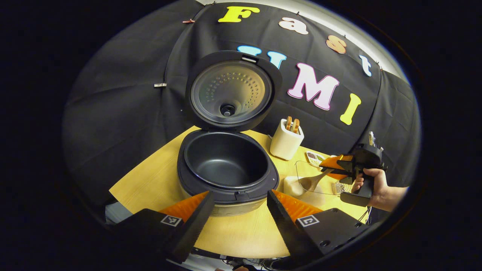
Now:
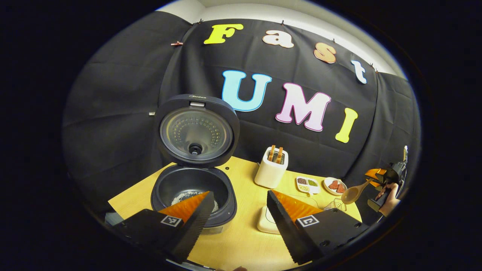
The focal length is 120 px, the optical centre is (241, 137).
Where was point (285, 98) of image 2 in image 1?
[298, 76]
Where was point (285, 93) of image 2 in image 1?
[298, 72]
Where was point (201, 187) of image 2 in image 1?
[226, 154]
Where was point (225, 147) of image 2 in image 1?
[259, 109]
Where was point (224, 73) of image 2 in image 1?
[239, 47]
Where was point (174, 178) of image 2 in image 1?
[200, 143]
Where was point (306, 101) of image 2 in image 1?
[317, 81]
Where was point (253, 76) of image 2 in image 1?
[269, 53]
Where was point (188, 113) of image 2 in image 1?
[232, 68]
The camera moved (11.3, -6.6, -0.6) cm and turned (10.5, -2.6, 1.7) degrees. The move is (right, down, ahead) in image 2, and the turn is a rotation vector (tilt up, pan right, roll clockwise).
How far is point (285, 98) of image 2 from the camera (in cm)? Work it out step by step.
Match in image 1: (298, 76)
Lens distortion: too large to triangulate
Estimated depth ≈ 71.0 cm
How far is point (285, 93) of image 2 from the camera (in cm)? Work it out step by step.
Match in image 1: (298, 72)
Lens distortion: too large to triangulate
Estimated depth ≈ 70.2 cm
